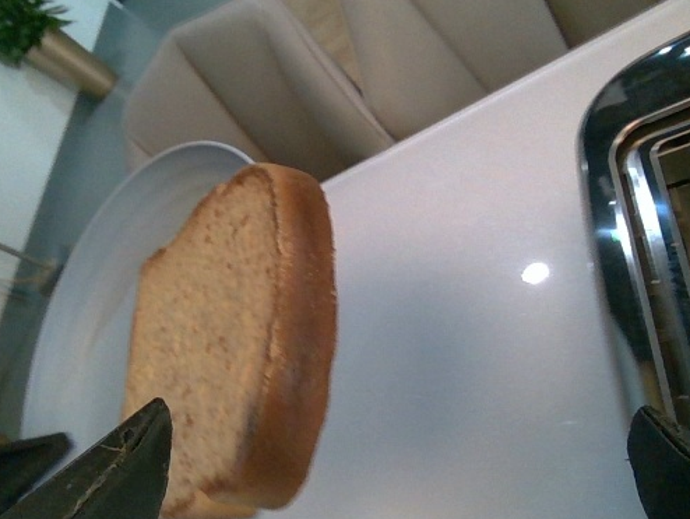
How distant is the bread at (x=235, y=335) from the gripper fingertips, in mm?
Answer: 77
